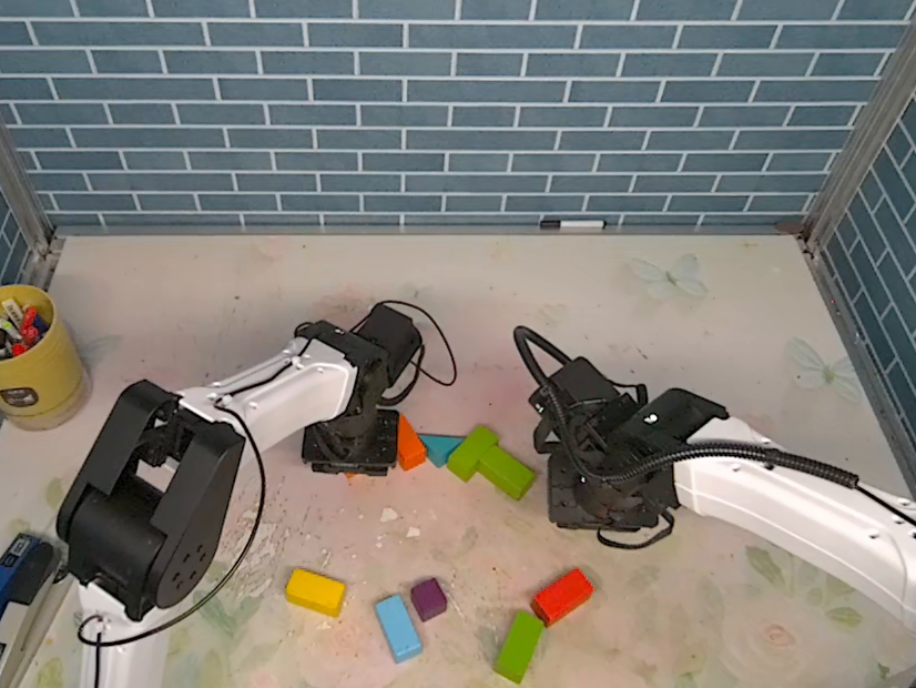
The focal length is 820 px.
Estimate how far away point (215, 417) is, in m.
0.55
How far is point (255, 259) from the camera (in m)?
1.21
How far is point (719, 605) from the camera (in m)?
0.88
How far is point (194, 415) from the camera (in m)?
0.56
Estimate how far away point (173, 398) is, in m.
0.56
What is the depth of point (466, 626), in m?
0.87
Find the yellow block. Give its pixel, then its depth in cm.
(323, 595), 87.1 cm
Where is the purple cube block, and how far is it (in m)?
(429, 600), 0.865 m
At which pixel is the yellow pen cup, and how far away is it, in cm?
(12, 339), 98.2 cm
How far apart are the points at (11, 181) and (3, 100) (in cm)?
12.4
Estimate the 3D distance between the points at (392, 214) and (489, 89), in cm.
26.8
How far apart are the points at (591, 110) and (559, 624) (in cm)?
65.6
